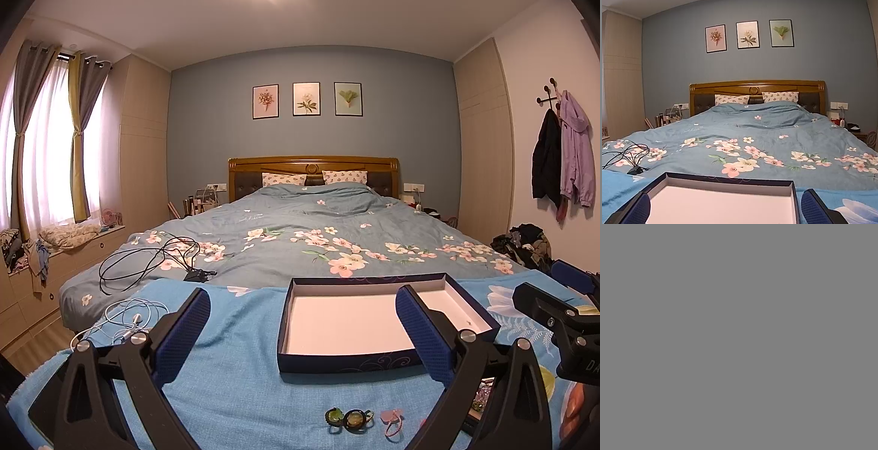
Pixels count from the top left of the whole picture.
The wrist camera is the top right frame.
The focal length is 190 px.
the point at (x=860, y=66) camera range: 2.06 m
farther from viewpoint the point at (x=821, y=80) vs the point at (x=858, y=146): the point at (x=821, y=80)
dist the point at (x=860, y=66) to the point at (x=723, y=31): 1.92 m
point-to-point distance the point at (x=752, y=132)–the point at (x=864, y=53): 2.06 m
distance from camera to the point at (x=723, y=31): 2.43 m
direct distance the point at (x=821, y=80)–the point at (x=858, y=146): 1.44 m
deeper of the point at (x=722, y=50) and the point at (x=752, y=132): the point at (x=722, y=50)
